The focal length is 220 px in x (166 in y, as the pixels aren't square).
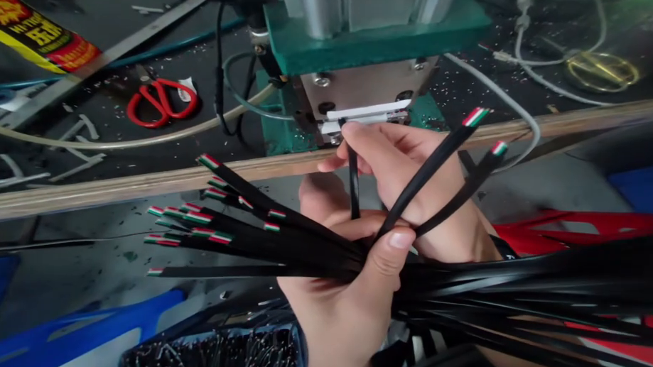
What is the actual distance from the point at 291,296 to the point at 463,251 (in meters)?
0.11

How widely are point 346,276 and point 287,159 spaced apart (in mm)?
133

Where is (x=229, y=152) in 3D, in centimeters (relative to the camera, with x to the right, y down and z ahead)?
(-10.1, -4.4, 23.9)

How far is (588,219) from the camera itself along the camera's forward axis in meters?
0.71

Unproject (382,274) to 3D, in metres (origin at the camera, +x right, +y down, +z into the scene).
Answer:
(0.032, 0.067, 0.130)

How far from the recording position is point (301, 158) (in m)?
0.21

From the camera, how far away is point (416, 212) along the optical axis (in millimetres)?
126

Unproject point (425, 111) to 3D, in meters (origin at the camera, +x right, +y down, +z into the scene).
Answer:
(0.103, -0.099, 0.215)

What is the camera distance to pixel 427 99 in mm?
219

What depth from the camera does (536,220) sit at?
72.0 centimetres

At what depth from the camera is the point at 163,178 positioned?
216 mm

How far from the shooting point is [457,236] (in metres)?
0.13

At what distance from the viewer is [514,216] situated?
0.87 meters

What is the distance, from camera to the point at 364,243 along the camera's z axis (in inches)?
5.35

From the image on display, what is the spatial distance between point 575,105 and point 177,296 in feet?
4.02
